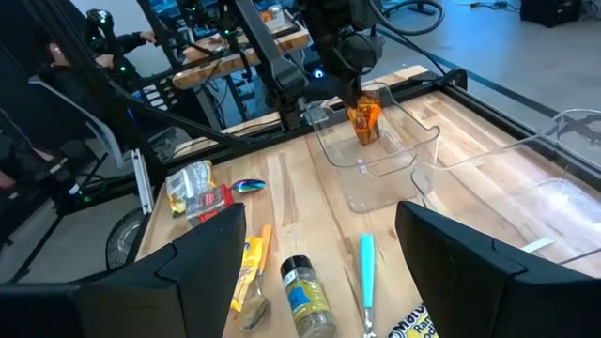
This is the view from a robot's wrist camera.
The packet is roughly 6.2 centimeters across.
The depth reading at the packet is 62.1 centimeters.
